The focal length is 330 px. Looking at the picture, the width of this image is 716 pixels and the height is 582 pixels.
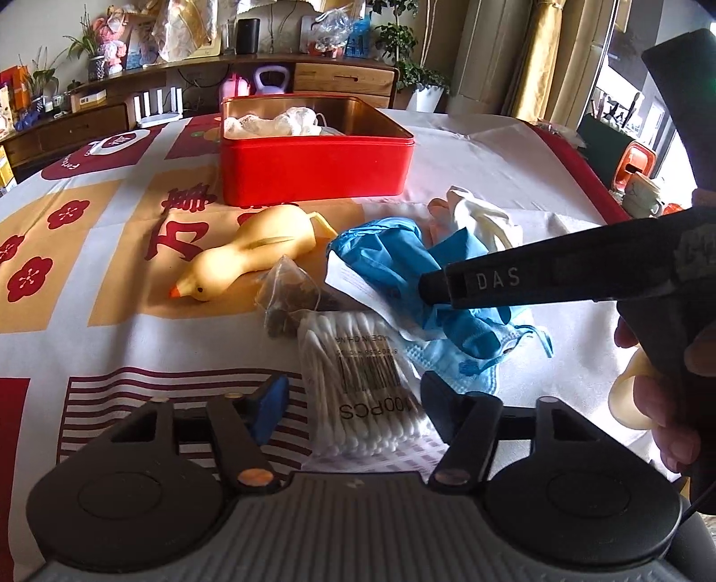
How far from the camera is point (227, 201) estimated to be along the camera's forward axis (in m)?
0.274

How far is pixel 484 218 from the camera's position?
246mm

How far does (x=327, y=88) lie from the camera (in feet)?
4.539

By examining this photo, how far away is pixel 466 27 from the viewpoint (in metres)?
1.304

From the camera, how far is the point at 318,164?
0.271 meters

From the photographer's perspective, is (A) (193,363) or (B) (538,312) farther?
(B) (538,312)

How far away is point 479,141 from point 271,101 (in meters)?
0.368

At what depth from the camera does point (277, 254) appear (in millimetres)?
209

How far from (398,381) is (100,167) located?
43.4 centimetres

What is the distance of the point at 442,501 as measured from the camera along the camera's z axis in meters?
0.052

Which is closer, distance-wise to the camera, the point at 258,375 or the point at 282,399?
the point at 282,399

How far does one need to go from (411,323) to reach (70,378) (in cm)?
19.8

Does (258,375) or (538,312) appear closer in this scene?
(258,375)

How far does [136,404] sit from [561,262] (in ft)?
0.625

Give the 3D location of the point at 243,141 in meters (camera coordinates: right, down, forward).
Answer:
(-0.087, -0.124, 0.234)

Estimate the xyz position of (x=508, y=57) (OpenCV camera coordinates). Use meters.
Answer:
(0.815, -1.265, 1.289)

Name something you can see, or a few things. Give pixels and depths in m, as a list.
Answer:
- blue face mask (474, 367): 0.157 m

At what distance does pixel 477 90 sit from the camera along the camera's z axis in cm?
147.4
